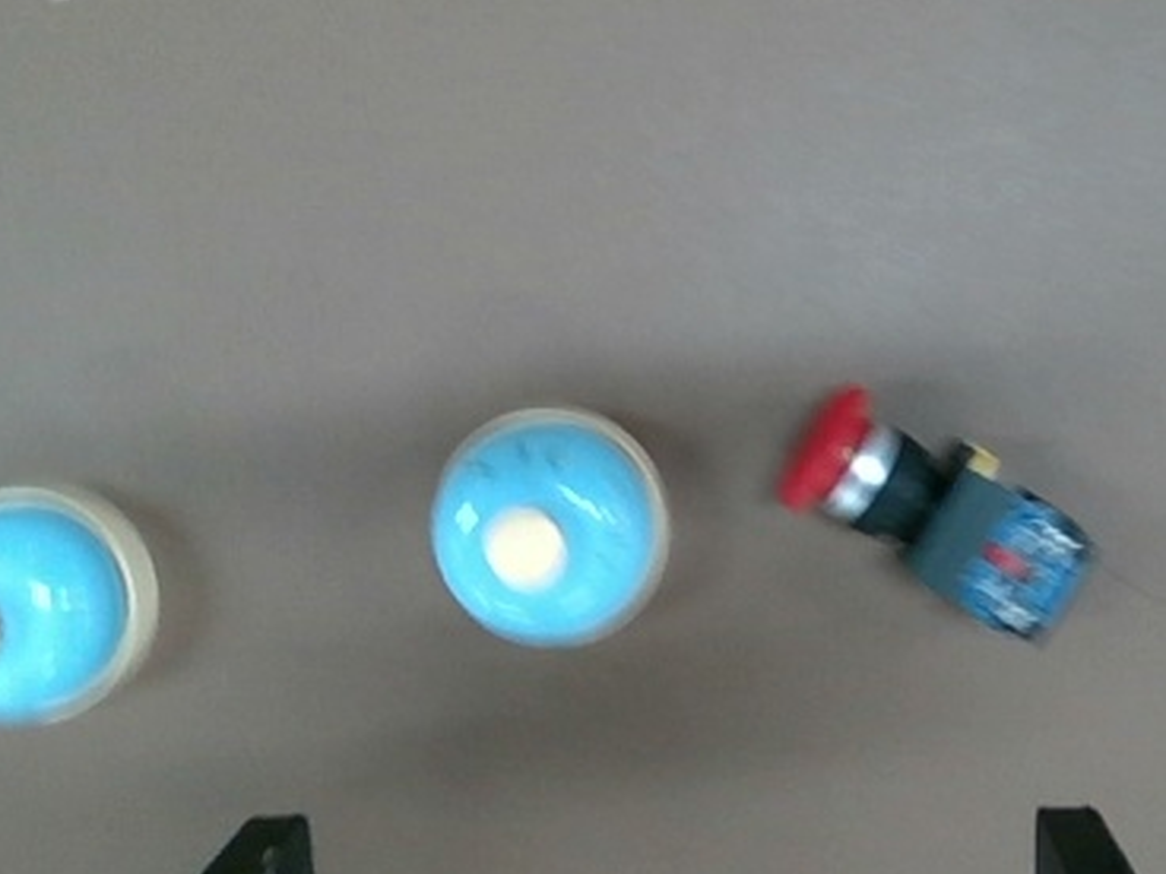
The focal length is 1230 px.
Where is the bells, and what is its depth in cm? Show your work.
Position in the image: (17, 609)
Edge pixels: (23, 489), (23, 723)
Size in pixels = 723 − 489 = 234 px
Real size ≈ 6.3 cm
Depth = focal length × real size / size in pixels = 1230 × 6.3 / 234 = 33.1 cm
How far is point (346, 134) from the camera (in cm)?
33.8
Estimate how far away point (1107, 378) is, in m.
0.337
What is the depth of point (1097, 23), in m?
0.332
